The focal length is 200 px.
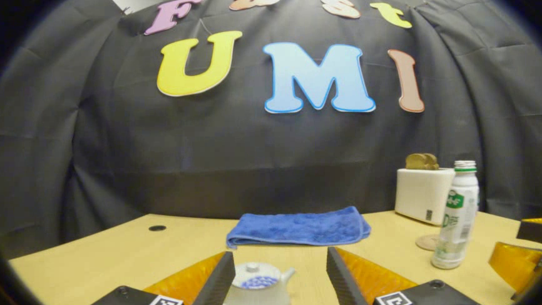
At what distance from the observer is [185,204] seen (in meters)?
0.65

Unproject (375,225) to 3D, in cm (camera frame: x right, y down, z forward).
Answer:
(30.0, 23.2, 48.3)

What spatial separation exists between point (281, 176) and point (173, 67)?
63.7 cm

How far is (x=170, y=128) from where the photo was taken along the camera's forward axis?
2.116ft

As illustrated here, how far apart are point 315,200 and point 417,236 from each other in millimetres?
342

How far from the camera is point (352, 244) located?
381 mm

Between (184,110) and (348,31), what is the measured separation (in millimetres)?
746

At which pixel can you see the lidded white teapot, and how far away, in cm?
(257, 299), 15.8 cm

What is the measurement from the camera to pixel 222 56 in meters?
0.66

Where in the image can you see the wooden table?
(81, 262)

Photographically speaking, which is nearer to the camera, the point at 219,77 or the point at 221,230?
the point at 221,230

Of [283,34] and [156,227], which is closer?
[156,227]

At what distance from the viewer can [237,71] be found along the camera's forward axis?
25.55 inches

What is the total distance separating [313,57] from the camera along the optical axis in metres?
0.64

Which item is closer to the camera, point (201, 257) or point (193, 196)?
point (201, 257)

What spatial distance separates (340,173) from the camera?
60.7cm

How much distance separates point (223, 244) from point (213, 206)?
23.3 centimetres

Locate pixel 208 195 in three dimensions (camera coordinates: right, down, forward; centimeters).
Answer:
(-21.1, 16.3, 63.8)

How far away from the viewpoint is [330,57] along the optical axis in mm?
639
